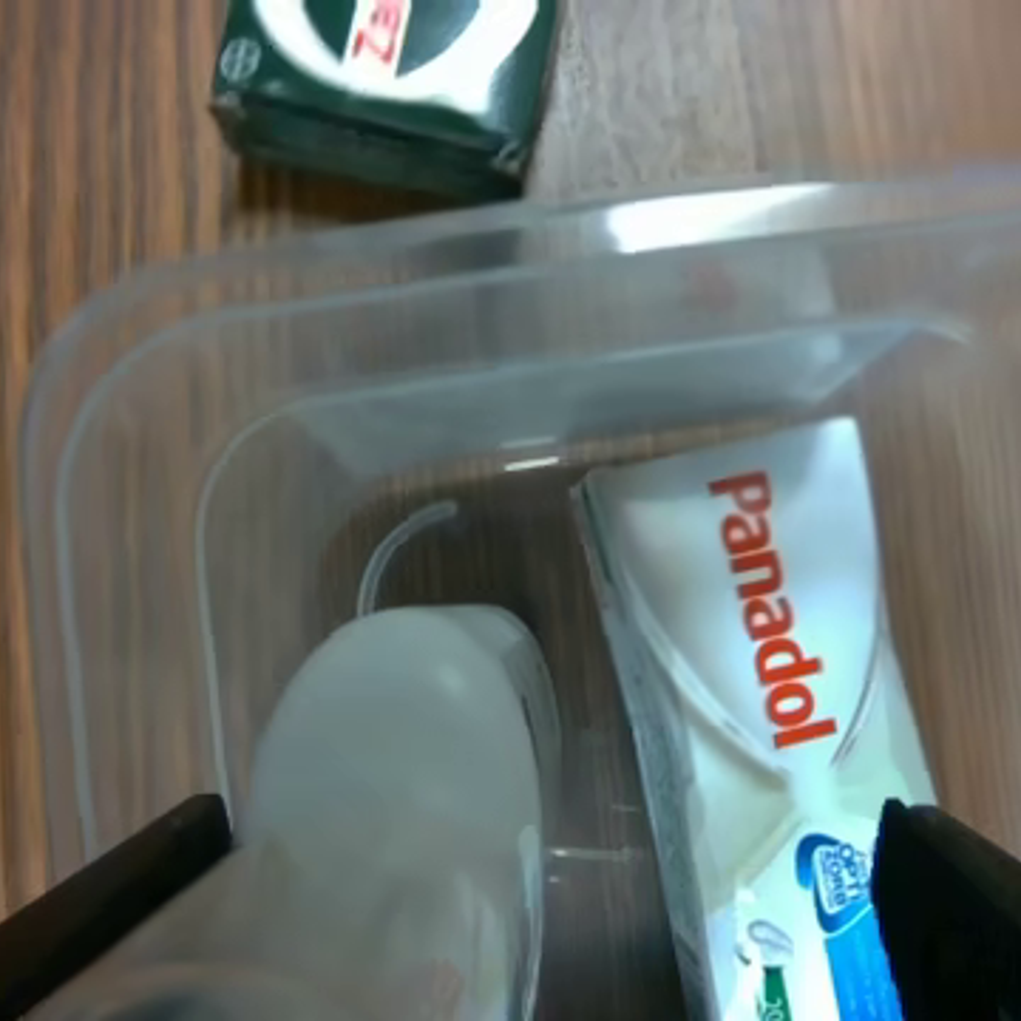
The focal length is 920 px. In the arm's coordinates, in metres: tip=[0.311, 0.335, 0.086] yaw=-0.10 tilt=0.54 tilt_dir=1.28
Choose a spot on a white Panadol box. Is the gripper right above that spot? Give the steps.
White Panadol box: at (775, 707)
Going straight down, the gripper lands at: (531, 725)
Offset right in the image ~ 0.040 m
Offset up in the image ~ 0.007 m
Image right, in the arm's axes = (cos(yaw), sin(yaw)) = (cos(-0.10), sin(-0.10)) = (0.995, -0.100)
Image up, in the arm's axes = (-sin(yaw), cos(yaw)) = (0.100, 0.995)
Move = offset right * image right + offset up * image up = 0.040 * (0.995, -0.100) + 0.007 * (0.100, 0.995) = (0.041, 0.003) m
Target = tip + move = (0.311, 0.335) + (0.041, 0.003) = (0.352, 0.338) m
Length of the move = sqrt(0.041**2 + 0.003**2) = 0.041 m
Lined up (within 0.02 m)? 0.041 >= 0.02, so no
